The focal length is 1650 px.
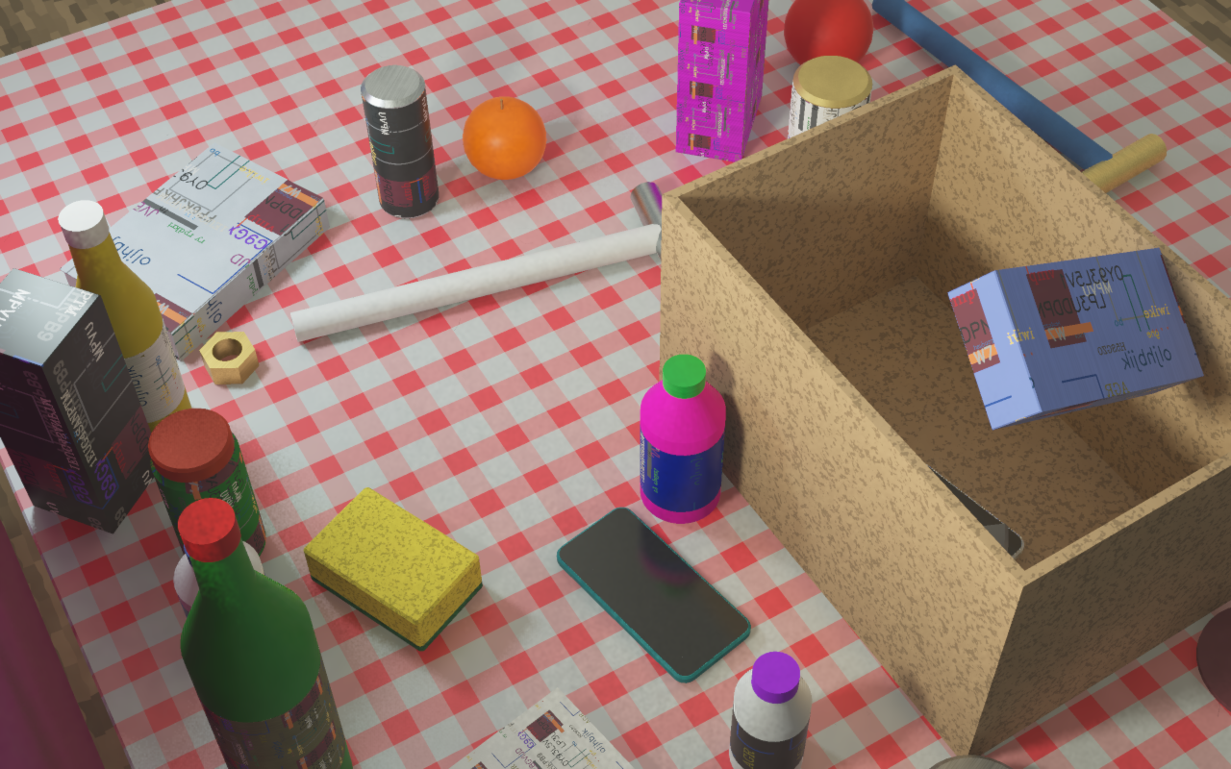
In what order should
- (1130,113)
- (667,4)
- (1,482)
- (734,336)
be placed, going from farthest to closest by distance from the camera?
(1,482) > (667,4) > (1130,113) > (734,336)

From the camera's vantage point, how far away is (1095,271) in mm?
1064

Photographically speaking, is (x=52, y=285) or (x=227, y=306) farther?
(x=227, y=306)

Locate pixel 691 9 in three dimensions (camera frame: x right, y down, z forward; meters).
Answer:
(0.063, -0.312, 1.374)

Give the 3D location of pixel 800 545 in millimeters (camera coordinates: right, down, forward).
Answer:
(134, 117, 1197)

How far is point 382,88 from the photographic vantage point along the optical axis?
53.39 inches

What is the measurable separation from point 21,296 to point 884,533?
1.977 feet

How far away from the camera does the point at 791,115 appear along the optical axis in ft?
4.606

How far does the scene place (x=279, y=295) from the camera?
1393 mm

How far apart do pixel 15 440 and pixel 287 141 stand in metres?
0.442

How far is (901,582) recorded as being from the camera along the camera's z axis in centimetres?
107.7

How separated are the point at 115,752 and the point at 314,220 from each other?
766mm

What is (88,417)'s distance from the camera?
3.807 feet

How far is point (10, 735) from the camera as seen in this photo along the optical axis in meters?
0.950

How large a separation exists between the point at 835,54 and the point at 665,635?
2.031 ft

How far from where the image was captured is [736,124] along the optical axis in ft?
4.778

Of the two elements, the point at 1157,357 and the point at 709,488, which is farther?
the point at 709,488
